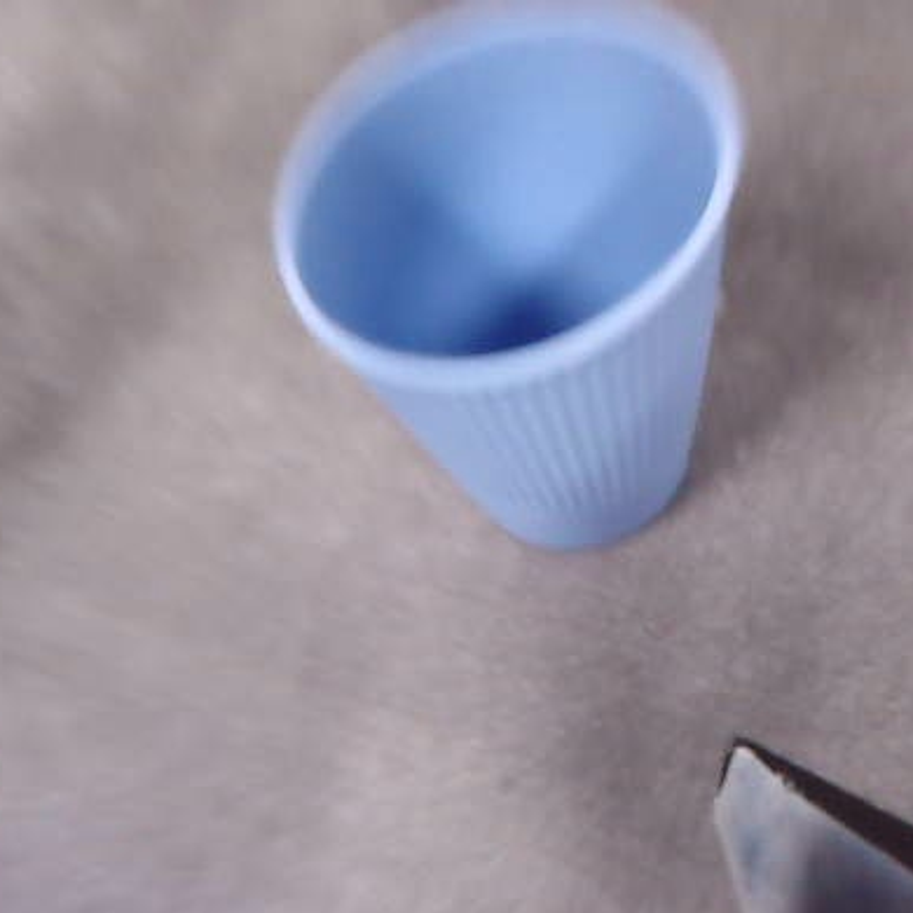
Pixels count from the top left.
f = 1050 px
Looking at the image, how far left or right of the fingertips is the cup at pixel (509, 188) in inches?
right: 1.3
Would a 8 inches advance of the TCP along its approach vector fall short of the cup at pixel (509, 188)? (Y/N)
N
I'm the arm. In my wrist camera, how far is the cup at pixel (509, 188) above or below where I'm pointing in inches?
up: 2.5
